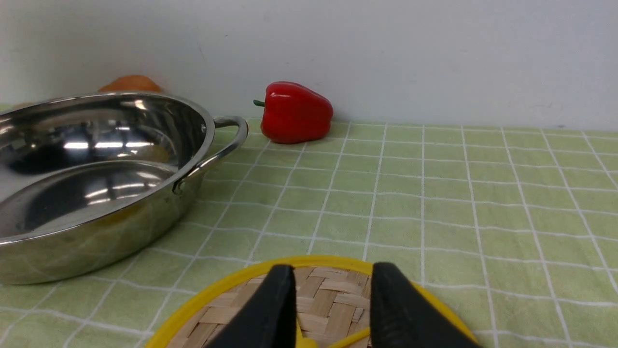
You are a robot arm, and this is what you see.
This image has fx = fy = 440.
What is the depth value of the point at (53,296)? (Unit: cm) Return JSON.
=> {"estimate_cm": 33.9}
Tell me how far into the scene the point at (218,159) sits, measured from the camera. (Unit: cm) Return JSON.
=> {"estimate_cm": 38.2}
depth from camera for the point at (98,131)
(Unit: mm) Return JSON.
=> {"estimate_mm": 505}
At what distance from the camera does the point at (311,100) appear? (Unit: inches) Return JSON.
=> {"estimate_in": 20.8}
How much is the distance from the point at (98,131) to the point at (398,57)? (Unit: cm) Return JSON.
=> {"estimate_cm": 36.1}
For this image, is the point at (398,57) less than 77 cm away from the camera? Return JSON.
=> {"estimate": true}
